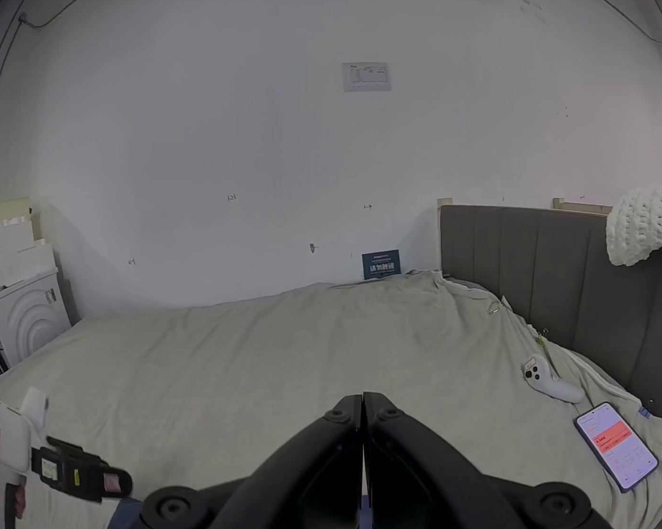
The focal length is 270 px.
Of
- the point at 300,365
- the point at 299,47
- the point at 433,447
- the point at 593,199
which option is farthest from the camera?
the point at 593,199

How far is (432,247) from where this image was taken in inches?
49.22

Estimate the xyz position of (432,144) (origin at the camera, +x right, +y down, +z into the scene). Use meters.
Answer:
(0.466, -0.585, 1.151)

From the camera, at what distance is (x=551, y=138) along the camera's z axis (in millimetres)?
1127

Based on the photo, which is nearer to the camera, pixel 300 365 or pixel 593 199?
pixel 300 365

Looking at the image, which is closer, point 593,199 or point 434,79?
point 434,79

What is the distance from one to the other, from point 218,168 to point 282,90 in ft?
1.500

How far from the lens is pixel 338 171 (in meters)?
1.171

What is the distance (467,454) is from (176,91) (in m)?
1.667

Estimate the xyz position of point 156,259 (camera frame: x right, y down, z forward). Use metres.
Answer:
(-0.892, -0.033, 1.211)

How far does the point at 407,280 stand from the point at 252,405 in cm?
78.7

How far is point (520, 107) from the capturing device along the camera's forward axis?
1.094 m

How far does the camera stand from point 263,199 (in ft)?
3.882

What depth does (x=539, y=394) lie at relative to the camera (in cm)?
33.8

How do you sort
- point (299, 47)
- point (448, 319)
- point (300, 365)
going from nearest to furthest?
point (300, 365) < point (448, 319) < point (299, 47)

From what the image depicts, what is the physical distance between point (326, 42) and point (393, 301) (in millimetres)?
1236

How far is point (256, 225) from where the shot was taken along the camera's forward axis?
3.950 feet

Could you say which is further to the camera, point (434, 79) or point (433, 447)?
point (434, 79)

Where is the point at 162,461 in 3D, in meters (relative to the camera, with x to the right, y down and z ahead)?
(-0.309, 0.331, 0.330)

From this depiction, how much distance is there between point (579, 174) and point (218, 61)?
2193mm

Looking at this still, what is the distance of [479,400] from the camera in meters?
0.376

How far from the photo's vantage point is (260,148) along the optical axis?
1.135 meters

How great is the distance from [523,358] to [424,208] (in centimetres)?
91.3
